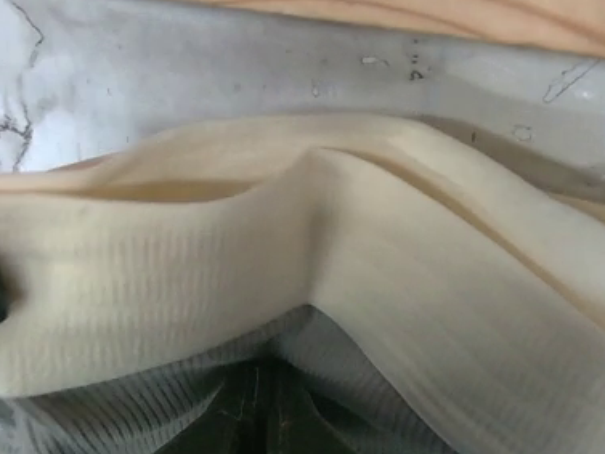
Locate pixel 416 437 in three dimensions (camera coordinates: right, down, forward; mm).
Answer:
(21, 39, 114)

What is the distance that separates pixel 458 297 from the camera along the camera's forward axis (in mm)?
98

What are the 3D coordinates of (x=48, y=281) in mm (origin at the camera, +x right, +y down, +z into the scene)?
(-35, 8, 87)

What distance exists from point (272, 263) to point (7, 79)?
0.13 metres

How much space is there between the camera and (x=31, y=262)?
85 millimetres

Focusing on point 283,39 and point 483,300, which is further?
point 283,39

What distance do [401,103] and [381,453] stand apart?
6.5 centimetres

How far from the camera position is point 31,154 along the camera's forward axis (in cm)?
18.8

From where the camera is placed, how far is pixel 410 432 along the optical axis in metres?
0.12

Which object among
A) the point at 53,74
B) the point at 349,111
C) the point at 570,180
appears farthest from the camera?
the point at 53,74

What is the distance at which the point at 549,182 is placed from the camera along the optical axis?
105 millimetres

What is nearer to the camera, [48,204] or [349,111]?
[48,204]

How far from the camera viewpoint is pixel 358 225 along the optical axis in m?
0.10

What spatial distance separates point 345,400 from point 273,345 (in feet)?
0.06

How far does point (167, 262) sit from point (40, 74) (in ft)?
0.37

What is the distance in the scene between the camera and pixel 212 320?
9.7 cm

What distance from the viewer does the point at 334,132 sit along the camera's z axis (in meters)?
0.11

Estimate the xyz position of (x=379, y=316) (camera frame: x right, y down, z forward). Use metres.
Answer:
(0.013, 0.015, 0.106)

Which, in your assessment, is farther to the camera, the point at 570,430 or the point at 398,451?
the point at 398,451

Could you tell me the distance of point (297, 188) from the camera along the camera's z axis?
0.10 m

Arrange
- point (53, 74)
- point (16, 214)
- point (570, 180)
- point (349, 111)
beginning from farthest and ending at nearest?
point (53, 74), point (349, 111), point (570, 180), point (16, 214)

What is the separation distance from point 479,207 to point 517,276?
0.01 m
